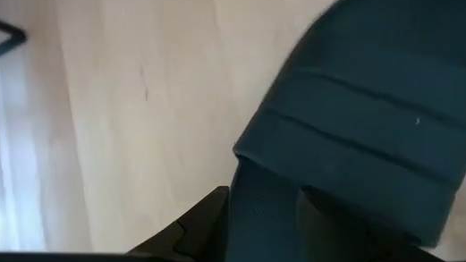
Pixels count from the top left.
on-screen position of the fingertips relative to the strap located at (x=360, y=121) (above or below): below
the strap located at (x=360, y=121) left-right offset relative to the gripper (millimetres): right: 50
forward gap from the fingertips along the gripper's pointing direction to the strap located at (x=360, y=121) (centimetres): 4.1
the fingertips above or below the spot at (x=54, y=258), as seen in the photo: above
